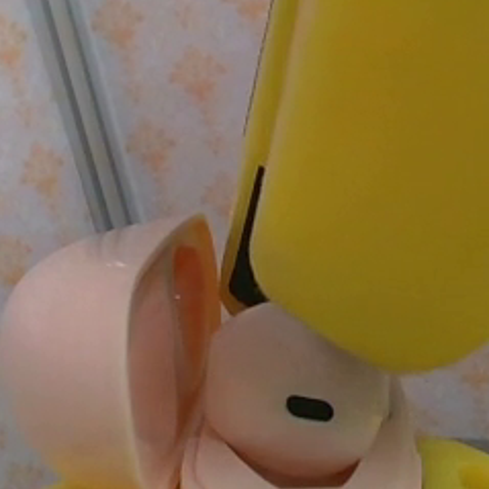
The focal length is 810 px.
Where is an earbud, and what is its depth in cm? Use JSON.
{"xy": [291, 402], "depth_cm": 6.5}
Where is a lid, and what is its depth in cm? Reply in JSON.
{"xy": [109, 320], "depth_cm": 6.3}
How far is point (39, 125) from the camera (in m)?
0.762
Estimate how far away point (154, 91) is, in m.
0.775
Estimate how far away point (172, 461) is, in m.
0.069
